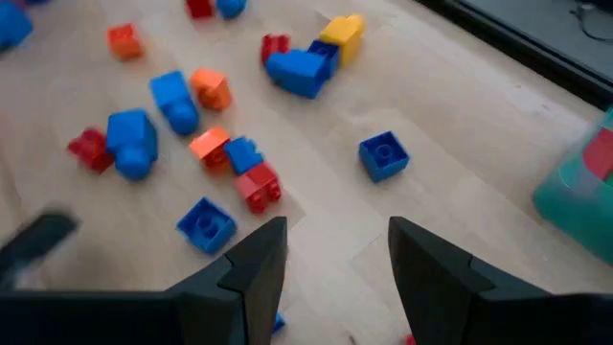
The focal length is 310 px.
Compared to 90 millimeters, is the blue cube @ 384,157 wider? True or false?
false
